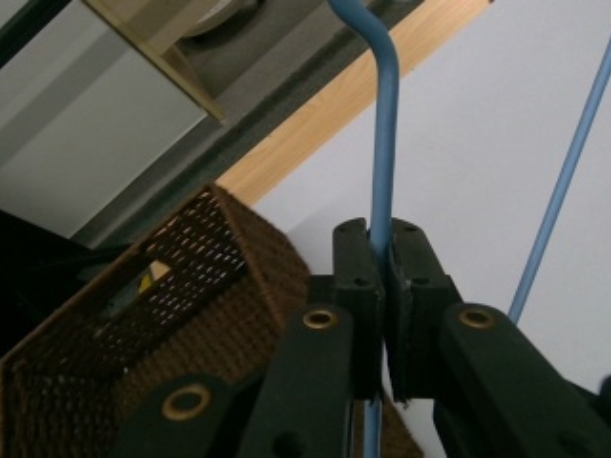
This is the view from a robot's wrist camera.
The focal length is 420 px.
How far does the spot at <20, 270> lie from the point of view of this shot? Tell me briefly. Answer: I'd say 1.232 metres.
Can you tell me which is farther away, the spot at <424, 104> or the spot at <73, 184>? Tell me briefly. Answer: The spot at <73, 184> is farther.
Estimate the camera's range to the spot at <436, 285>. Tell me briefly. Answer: The depth is 0.078 metres.
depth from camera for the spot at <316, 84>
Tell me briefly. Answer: I'd estimate 1.350 metres.
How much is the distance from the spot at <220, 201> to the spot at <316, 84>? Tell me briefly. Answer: The distance is about 1.115 metres.
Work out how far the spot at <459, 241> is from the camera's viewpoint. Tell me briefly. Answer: About 0.346 metres.
